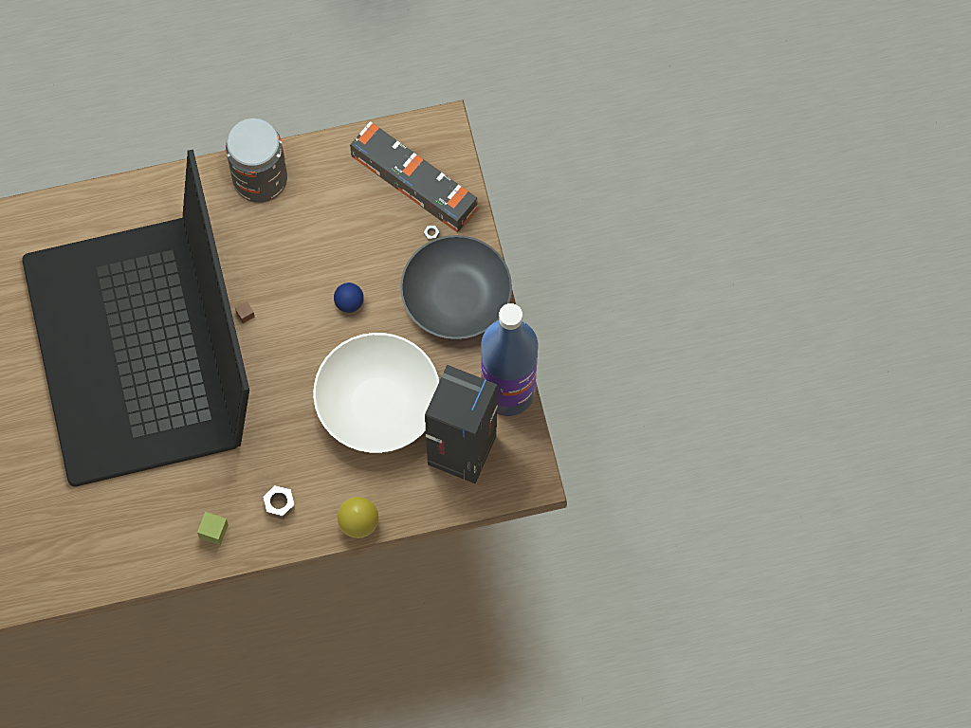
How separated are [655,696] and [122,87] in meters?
1.414

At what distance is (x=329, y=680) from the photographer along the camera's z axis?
415.1cm

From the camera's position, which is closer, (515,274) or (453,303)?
(453,303)

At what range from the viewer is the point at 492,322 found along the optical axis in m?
3.612

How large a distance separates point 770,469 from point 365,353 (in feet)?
3.109

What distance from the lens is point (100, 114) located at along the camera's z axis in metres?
4.488

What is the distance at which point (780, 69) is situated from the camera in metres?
4.522

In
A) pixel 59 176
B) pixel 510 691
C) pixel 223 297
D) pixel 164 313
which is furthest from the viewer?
pixel 59 176

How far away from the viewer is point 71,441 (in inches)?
140.56

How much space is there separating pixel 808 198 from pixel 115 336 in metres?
1.376

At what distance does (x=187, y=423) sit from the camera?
140.89 inches

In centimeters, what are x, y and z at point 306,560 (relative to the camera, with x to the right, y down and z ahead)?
(-24.5, 27.0, 352.7)

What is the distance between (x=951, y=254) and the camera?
4.405 metres

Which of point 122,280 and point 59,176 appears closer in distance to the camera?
point 122,280

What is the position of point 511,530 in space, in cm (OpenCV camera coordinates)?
(4.3, 27.4, 423.7)

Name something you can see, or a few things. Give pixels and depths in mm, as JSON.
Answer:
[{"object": "box", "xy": [461, 424], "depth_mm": 3361}, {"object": "jar", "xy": [256, 160], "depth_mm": 3585}]

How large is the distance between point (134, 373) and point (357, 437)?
32.8 centimetres

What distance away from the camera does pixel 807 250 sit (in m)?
4.406
